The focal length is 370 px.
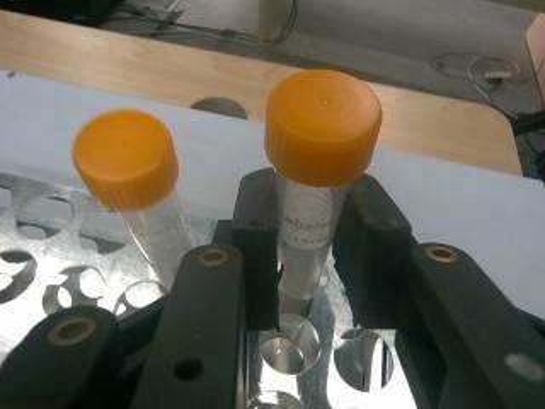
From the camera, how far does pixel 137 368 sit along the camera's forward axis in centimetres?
6.3

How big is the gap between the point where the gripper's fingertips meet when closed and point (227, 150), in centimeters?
15.2

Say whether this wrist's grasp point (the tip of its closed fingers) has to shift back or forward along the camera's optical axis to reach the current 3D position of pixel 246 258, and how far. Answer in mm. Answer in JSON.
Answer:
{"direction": "back", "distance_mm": 36}

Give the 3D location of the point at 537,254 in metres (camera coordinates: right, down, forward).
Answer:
(0.164, 0.031, 0.224)

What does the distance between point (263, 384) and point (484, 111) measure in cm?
33.3

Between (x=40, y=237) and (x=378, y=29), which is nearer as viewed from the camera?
(x=40, y=237)

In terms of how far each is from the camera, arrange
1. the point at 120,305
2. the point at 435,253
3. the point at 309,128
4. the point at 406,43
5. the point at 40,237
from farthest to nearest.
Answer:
the point at 406,43
the point at 40,237
the point at 120,305
the point at 435,253
the point at 309,128

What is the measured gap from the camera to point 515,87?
4.817 feet

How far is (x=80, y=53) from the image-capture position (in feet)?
1.091

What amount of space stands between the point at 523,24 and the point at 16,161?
7.323 feet

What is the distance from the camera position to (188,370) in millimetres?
52

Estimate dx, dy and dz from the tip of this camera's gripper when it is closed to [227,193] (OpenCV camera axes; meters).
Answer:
(-0.039, -0.013, 0.120)

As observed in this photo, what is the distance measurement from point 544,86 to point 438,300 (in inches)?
71.78

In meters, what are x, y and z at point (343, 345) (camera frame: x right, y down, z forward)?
(0.018, 0.036, 0.095)

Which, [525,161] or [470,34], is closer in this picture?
[525,161]

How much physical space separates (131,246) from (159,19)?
5.466 ft

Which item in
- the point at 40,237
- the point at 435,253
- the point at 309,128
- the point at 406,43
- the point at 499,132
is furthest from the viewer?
the point at 406,43

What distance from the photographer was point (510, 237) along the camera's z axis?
0.230m

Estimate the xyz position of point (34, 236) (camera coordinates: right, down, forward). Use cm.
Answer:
(-8.1, 1.1, 12.7)

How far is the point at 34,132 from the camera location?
0.249 metres

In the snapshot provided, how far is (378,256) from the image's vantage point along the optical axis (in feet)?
0.250

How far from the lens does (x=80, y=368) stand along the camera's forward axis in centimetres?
5.1

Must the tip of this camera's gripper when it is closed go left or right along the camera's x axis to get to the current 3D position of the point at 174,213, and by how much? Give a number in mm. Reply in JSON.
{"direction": "left", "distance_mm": 35}

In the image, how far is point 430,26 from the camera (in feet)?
5.534

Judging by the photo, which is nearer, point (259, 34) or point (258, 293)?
point (258, 293)

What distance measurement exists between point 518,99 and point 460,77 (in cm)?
23.4

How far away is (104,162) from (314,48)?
1574 mm
